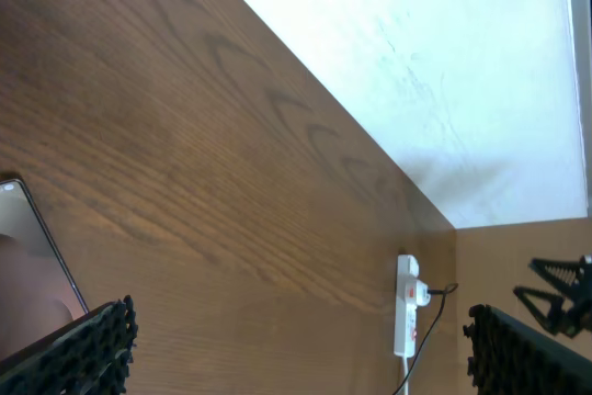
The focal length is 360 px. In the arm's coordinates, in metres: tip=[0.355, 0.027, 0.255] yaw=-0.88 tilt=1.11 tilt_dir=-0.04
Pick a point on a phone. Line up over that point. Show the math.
Phone: pixel (19, 296)
Going straight down, the gripper lands at: (7, 306)
Error right in the image ~ 0.005 m
Error up in the image ~ 0.006 m
Image right, in the arm's axes = (cos(yaw), sin(yaw)) = (cos(-0.88), sin(-0.88)) = (0.637, -0.771)
Image up, in the arm's axes = (-sin(yaw), cos(yaw)) = (0.771, 0.637)
Move = error right * image right + error up * image up = 0.005 * (0.637, -0.771) + 0.006 * (0.771, 0.637) = (0.008, 0.000) m
Goal = tip + move = (0.355, 0.027) + (0.008, 0.000) = (0.363, 0.027) m
Distance to move = sqrt(0.008**2 + 0.000**2) = 0.008 m
Lined up already (within 0.02 m)? 0.008 < 0.02, so yes
